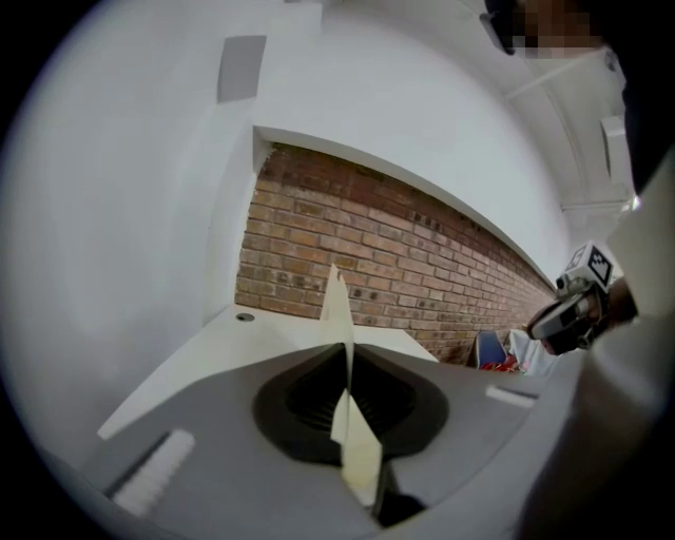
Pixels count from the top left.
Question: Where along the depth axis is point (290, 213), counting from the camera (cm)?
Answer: 58.9 cm

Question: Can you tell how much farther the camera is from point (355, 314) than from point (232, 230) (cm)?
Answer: 19.3 cm

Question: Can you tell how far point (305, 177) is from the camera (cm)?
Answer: 58.4 cm

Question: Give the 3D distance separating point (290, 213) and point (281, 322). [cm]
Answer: 41.8 cm

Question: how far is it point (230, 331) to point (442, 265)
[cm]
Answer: 96.6 cm

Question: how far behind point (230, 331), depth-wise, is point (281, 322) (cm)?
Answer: 15.3 cm

